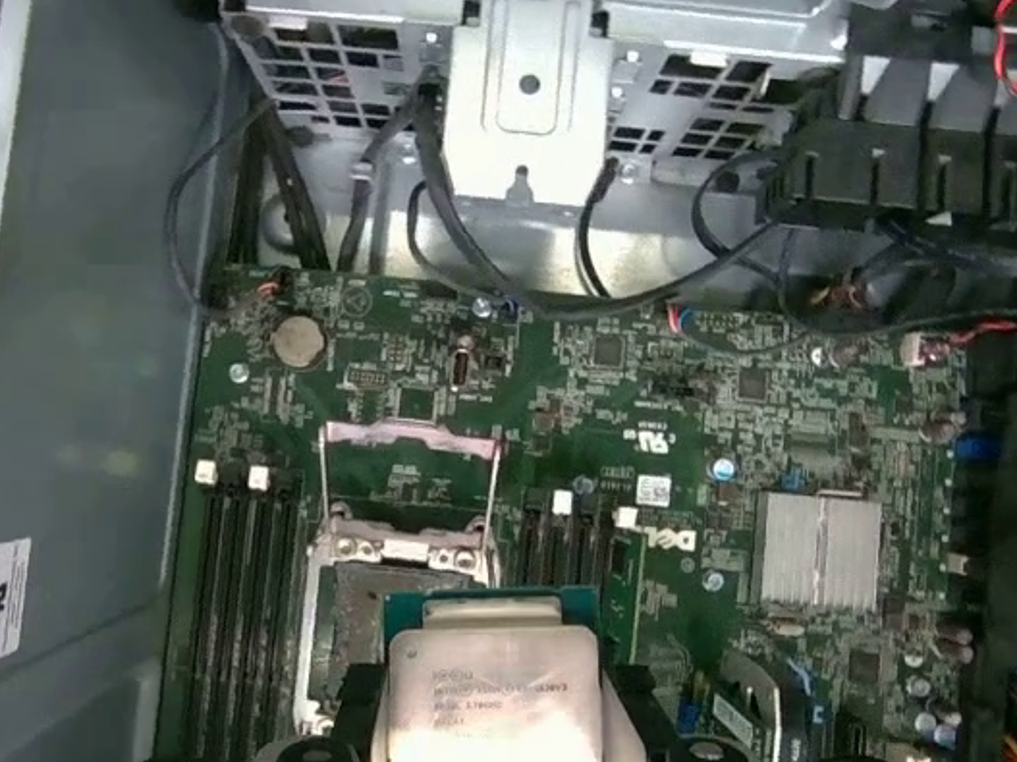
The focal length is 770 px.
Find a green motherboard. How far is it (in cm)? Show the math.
Location: (657, 479)
Endpoints: (180, 519), (948, 541)
Size in pixels = √((948 − 180)² + (541 − 519)²) = 768 px
Physical size ≈ 30.2 cm
Distance from the camera = focal length × physical size / size in pixels = 770 × 30.2 / 768 = 30.3 cm
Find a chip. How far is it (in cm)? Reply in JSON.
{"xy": [608, 348], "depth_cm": 30.5}
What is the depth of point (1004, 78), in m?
0.22
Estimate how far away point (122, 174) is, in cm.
23.5
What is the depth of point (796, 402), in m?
0.30
